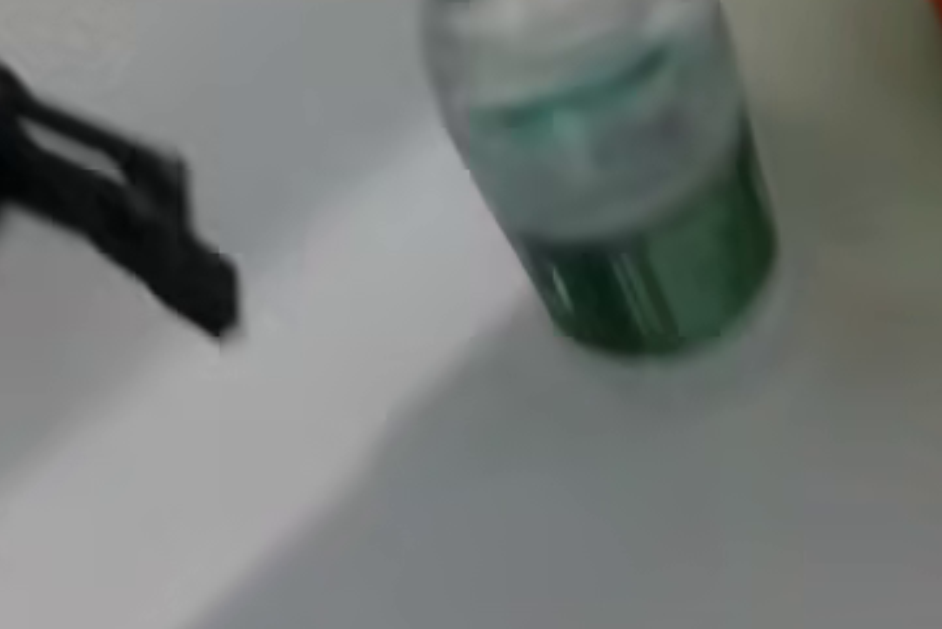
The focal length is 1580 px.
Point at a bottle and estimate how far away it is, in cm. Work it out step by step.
Position in the image: (577, 37)
Edge pixels: (444, 116), (734, 50)
Apparent size = √((734 − 444)² + (116 − 50)²) = 297 px
Actual size ≈ 5.9 cm
Depth = focal length × actual size ÷ apparent size = 1580 × 5.9 ÷ 297 = 31.4 cm
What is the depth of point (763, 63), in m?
0.425
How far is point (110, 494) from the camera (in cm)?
43.2
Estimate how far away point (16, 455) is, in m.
0.449
